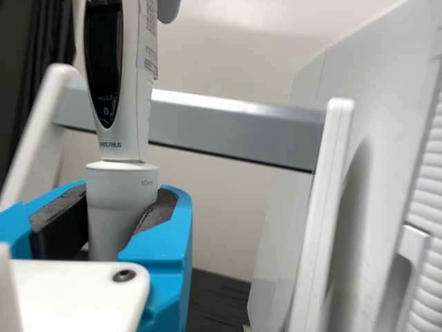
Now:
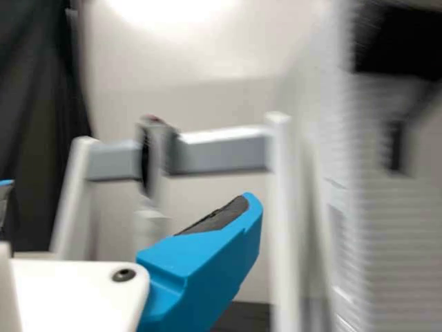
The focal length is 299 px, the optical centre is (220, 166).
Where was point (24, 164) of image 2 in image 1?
out of view
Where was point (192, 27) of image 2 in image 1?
out of view
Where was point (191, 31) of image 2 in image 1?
out of view
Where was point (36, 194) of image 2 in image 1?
out of view
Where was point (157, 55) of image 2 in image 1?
out of view
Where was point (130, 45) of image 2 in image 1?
out of view
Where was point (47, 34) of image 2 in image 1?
out of view
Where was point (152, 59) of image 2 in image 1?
out of view
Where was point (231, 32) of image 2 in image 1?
out of view
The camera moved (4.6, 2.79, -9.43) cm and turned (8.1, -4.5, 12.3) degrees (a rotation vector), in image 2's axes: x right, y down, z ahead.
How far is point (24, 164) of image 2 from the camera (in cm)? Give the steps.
Match in image 1: out of view, so can't triangulate
Depth ≈ 108.4 cm
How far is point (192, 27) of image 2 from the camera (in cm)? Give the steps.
Match in image 1: out of view, so can't triangulate
Depth ≈ 106.9 cm
